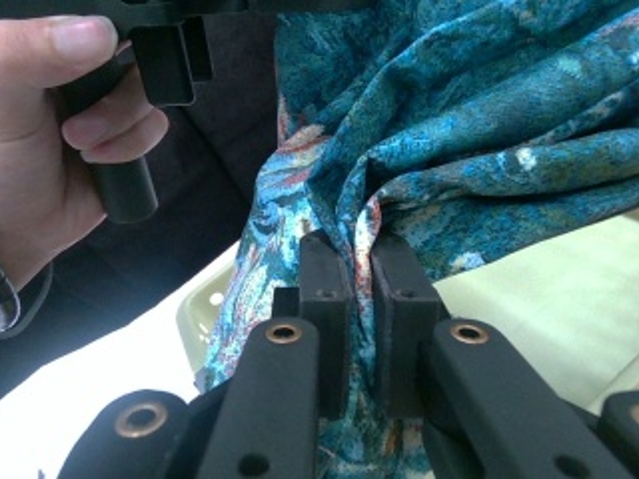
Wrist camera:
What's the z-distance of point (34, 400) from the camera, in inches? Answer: 45 inches
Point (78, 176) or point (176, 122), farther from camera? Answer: point (176, 122)
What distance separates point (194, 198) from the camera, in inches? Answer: 43 inches
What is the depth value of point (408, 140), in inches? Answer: 4 inches
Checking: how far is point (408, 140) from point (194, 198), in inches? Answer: 41 inches
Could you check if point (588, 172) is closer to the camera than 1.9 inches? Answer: no
